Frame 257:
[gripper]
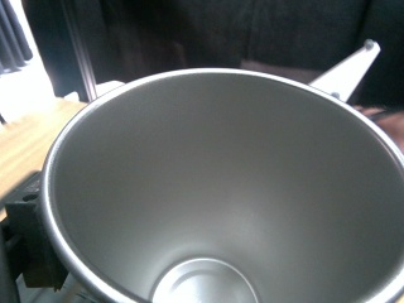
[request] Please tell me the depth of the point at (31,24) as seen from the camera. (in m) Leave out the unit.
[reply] 1.180
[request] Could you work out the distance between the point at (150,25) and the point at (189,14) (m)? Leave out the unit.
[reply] 0.214
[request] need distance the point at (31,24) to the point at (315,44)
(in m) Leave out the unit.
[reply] 1.209
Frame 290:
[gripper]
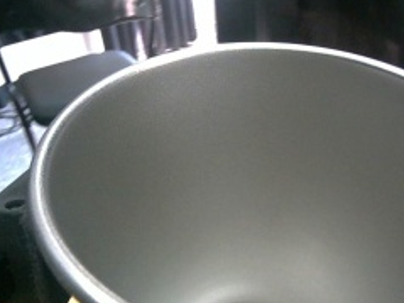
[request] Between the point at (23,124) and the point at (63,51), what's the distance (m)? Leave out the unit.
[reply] 0.740
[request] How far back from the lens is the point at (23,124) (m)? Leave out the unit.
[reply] 1.046
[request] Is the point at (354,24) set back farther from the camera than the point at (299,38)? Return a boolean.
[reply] false
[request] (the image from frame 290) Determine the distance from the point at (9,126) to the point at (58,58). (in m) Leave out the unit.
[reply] 0.469
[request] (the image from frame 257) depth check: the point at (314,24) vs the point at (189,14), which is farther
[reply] point at (189,14)
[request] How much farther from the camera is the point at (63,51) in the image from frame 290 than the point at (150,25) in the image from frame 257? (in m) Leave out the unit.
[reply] 0.409
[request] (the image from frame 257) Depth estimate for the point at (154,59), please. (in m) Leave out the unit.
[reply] 1.361
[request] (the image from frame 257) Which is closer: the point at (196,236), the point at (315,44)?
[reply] point at (196,236)
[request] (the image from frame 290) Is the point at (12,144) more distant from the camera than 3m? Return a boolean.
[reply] false
